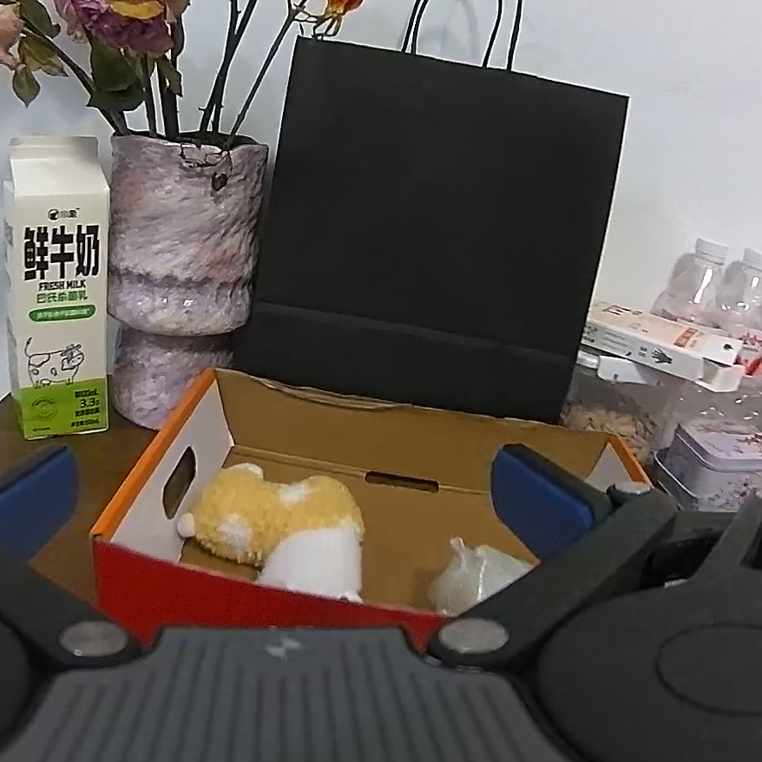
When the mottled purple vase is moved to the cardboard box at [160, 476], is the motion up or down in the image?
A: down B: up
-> A
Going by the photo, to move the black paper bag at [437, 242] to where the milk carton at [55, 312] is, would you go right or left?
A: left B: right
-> A
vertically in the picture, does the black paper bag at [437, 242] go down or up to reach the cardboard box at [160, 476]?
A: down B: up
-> A
